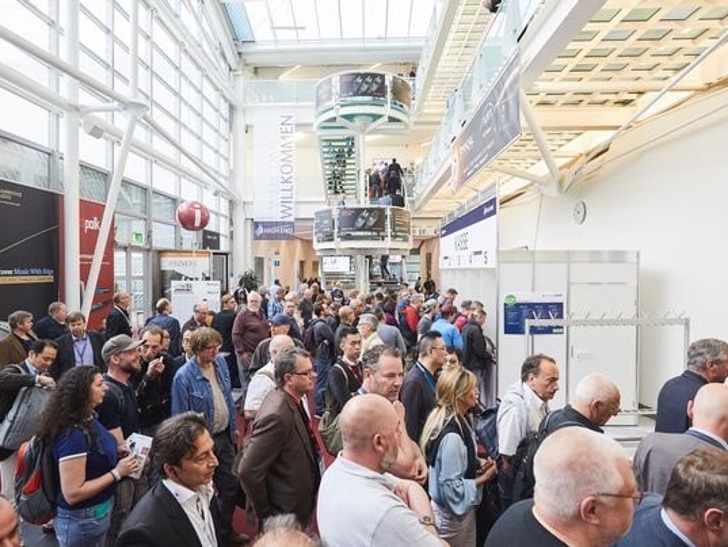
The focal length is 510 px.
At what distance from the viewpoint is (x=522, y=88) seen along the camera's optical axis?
5833 millimetres

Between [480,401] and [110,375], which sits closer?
[110,375]

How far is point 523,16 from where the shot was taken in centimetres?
512

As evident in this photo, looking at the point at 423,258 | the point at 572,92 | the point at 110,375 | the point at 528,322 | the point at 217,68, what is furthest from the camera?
the point at 423,258

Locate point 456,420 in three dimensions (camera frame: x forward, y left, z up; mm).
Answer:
(2580, -466, -742)

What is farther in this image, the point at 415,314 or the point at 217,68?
the point at 217,68

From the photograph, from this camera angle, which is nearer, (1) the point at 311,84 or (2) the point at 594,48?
(2) the point at 594,48

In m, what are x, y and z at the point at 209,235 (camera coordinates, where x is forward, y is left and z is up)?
(17.53, 5.40, 1.32)

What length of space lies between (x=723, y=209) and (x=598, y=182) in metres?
2.94

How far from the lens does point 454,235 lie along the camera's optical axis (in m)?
9.05

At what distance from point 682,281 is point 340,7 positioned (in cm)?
1838

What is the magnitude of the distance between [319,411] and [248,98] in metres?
18.9

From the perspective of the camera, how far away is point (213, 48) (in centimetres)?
1933

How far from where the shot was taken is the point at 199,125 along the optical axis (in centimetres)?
1785

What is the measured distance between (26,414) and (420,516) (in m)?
2.85

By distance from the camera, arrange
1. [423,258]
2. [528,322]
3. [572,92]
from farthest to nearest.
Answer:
[423,258] > [572,92] > [528,322]

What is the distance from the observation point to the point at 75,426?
91.6 inches

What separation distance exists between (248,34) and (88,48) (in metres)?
12.7

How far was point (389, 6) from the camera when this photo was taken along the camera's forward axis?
66.8 ft

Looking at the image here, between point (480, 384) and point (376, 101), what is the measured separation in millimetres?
9734

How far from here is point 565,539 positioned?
1405mm

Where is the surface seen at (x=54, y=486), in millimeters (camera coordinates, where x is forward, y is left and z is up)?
(2294, 1423, -980)

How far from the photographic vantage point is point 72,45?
8.25m
